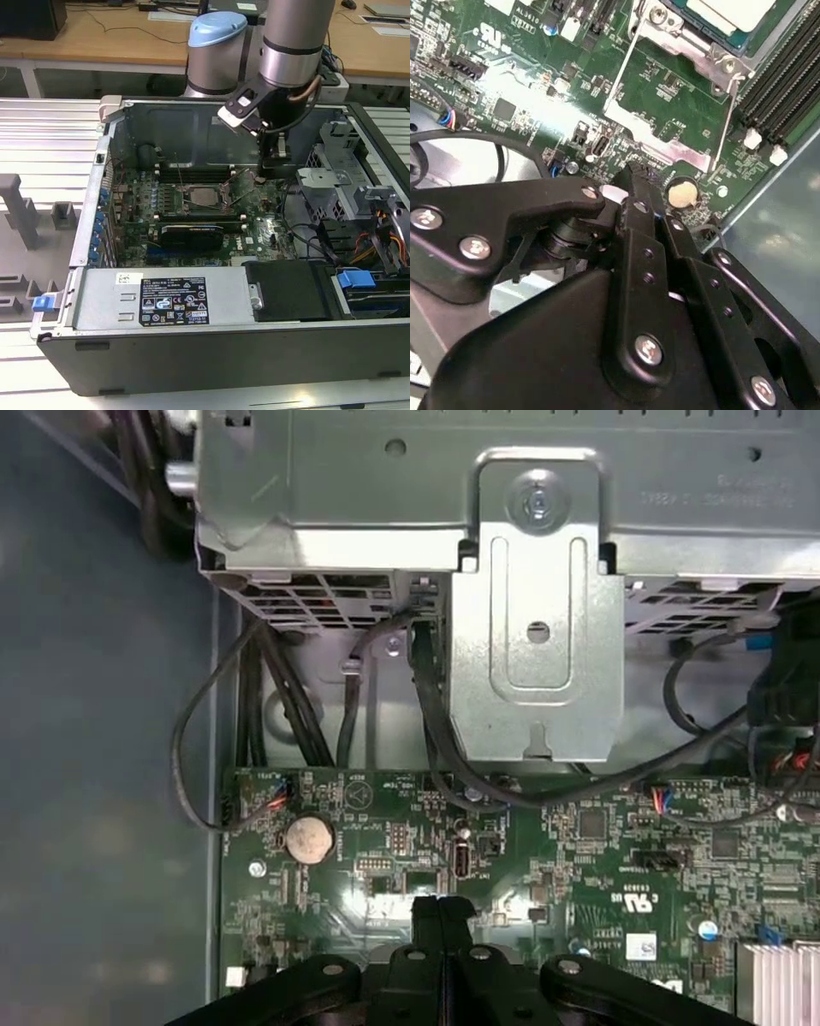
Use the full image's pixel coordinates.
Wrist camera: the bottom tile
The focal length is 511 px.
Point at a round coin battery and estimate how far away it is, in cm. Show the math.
Location: (309, 838)
Edge pixels: (288, 851), (331, 829)
Size in the image = √((331 - 288)² + (851 - 829)²) = 48 px
Physical size ≈ 2.1 cm
Distance = focal length · physical size / size in the image = 511 · 2.1 / 48 = 22.4 cm
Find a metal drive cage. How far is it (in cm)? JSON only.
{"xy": [539, 642], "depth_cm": 14.3}
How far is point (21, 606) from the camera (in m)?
0.116
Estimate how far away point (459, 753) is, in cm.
15.2
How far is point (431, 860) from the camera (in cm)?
22.2
